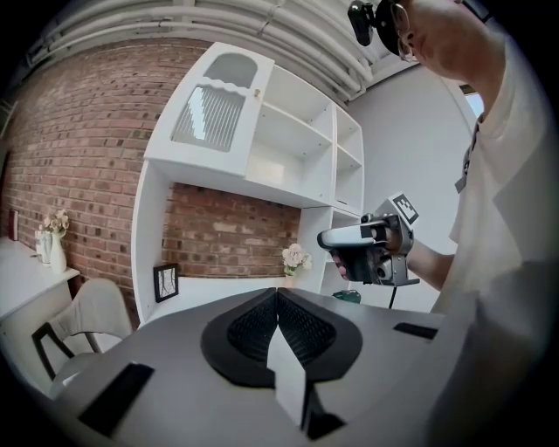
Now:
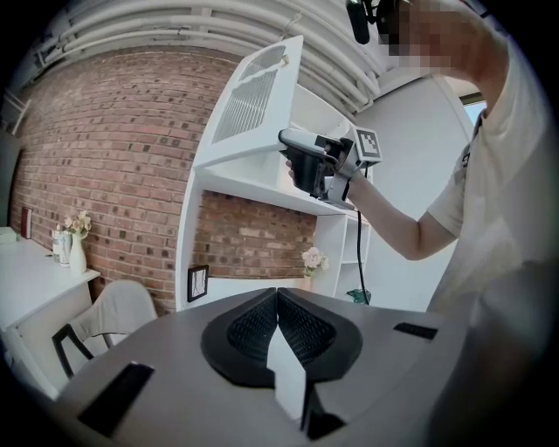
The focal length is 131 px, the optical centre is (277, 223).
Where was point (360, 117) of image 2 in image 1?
[352, 106]
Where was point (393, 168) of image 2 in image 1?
[387, 158]
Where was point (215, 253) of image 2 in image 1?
[187, 250]
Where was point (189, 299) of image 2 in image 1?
[158, 299]
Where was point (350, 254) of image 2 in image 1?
hidden
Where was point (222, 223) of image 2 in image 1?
[194, 217]
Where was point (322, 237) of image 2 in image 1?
[306, 233]
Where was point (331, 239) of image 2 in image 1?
[315, 235]
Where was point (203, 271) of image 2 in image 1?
[172, 270]
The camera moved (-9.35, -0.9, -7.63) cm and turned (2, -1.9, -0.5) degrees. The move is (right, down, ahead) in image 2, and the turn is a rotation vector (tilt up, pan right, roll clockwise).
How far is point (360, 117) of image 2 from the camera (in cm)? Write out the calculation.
Match in image 1: (352, 106)
Lens distortion: too large to triangulate
Depth by eye ≈ 121.3 cm
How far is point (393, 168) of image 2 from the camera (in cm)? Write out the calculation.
Match in image 1: (387, 158)
Lens distortion: too large to triangulate
Depth by eye ≈ 89.9 cm
